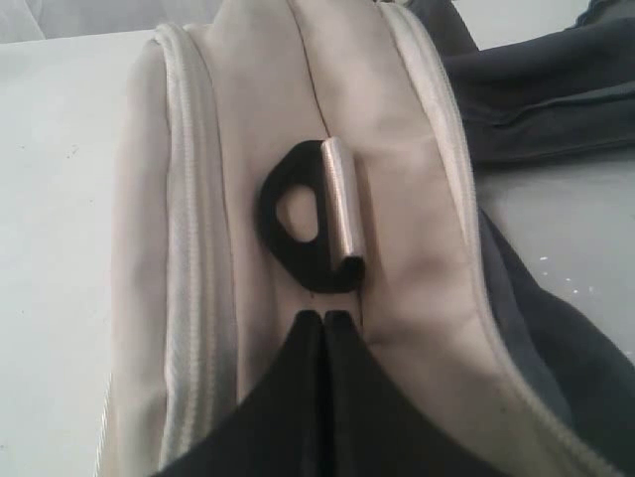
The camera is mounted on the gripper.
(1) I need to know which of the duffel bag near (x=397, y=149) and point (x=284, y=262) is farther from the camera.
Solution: It would be the duffel bag near (x=397, y=149).
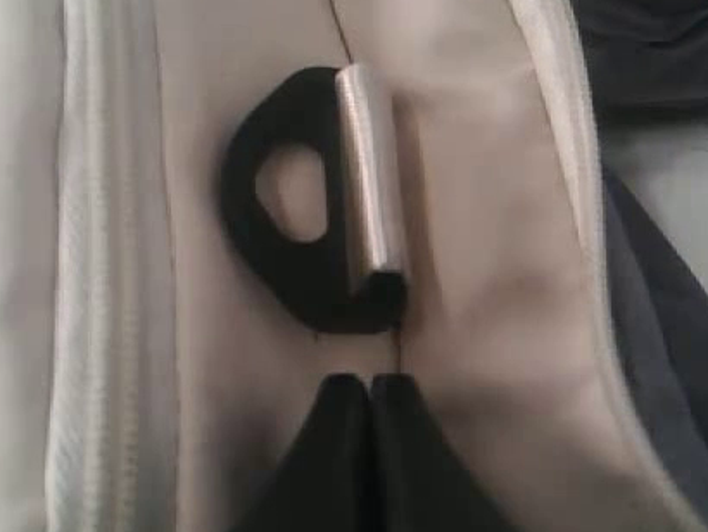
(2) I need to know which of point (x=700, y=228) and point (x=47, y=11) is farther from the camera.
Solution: It would be point (x=700, y=228).
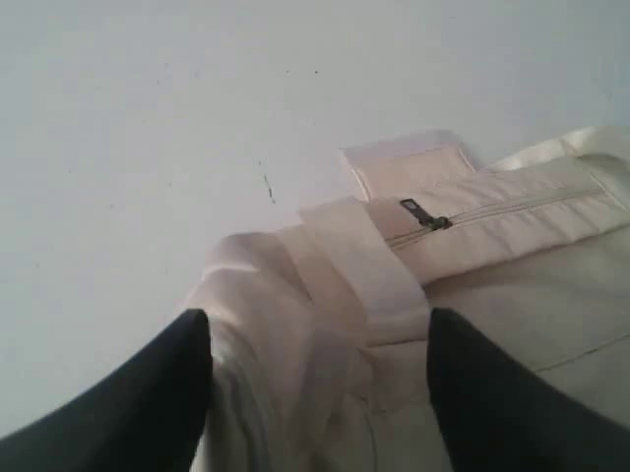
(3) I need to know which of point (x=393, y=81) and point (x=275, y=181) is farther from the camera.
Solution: It would be point (x=393, y=81).
